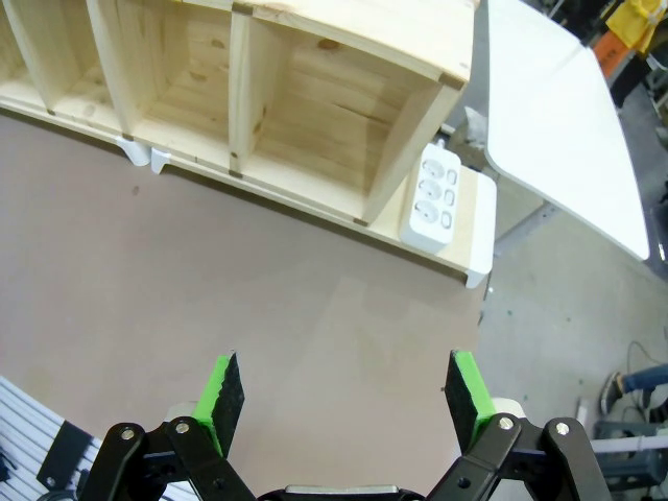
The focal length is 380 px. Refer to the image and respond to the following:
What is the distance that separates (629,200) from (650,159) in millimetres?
3171

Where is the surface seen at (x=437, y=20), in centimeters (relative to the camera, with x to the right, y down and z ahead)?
(10.0, -23.2, 30.7)

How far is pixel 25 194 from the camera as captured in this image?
0.48m

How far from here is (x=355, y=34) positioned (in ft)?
0.89

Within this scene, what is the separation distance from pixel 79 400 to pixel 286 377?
0.29 meters

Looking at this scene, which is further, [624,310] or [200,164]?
[624,310]

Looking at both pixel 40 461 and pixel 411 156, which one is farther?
pixel 40 461

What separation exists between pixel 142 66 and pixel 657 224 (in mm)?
3617

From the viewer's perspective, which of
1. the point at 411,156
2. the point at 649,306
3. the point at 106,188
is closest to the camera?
the point at 411,156

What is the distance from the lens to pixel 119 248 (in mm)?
491

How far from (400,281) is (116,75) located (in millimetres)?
504

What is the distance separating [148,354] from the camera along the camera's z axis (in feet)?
1.47

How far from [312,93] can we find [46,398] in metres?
0.61

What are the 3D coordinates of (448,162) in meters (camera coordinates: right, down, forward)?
(0.183, -0.155, 0.578)

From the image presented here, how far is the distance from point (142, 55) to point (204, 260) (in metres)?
0.31

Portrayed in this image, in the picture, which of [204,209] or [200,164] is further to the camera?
[204,209]

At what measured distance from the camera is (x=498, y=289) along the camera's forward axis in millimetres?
1679

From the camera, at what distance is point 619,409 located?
162.0 cm

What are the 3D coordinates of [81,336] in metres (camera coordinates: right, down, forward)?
(-0.349, 0.108, 0.432)

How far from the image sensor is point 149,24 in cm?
39.5

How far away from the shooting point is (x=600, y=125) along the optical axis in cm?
98.4

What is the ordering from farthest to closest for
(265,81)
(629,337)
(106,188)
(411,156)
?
(629,337)
(106,188)
(265,81)
(411,156)

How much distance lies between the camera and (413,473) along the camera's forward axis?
46.6 centimetres
